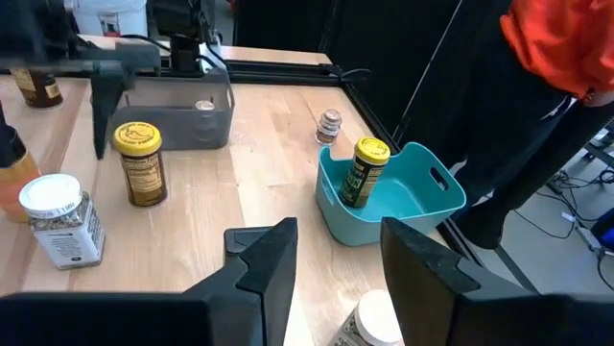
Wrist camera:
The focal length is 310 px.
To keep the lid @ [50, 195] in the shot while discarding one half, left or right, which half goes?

right

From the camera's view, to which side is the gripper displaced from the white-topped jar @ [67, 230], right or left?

right

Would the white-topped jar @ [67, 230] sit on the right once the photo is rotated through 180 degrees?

yes

